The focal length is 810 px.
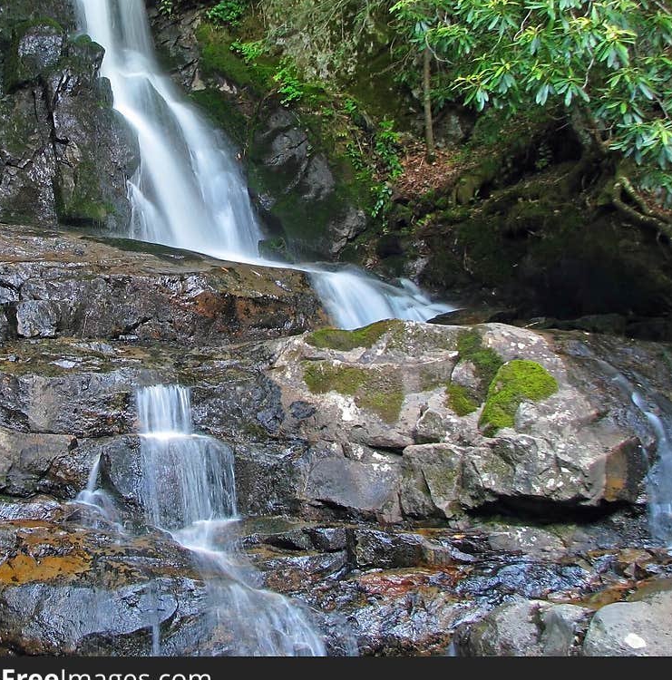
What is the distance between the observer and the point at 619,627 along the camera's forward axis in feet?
14.7

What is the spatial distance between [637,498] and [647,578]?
34.8 inches

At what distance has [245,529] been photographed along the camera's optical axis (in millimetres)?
5963

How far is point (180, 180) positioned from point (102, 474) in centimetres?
677

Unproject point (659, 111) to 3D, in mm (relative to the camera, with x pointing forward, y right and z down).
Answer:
(7751, 3097, -2183)

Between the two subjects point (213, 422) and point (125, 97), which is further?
point (125, 97)

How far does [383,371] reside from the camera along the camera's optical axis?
7.09 m

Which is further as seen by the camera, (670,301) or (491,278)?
(491,278)

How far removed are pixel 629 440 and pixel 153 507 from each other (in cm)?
369

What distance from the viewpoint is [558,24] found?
7.17 meters

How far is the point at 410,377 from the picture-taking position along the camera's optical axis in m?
7.05

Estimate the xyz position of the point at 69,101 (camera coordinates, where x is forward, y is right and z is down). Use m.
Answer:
(10.89, -3.63, -3.25)

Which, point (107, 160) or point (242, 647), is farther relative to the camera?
point (107, 160)

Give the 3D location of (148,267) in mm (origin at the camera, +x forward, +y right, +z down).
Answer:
(8331, -1941, -755)

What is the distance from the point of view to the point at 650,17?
7.05 meters

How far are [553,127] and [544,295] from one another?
261 cm

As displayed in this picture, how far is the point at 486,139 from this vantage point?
10618 mm

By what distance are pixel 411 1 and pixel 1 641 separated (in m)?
7.11

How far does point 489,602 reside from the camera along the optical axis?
5313 millimetres

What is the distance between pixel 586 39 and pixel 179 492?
475 centimetres

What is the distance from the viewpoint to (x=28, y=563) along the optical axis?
5042mm
